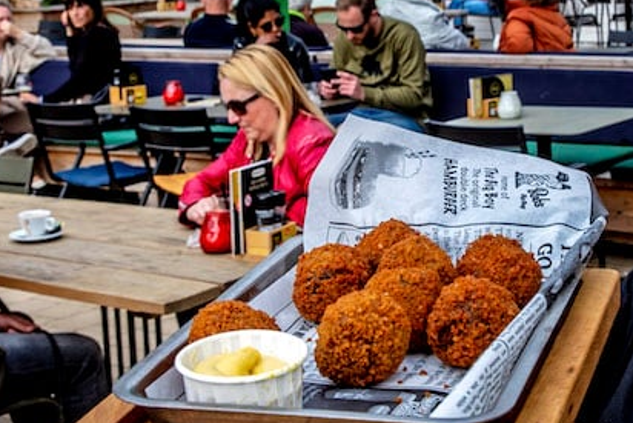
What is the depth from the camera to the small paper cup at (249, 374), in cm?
121.0
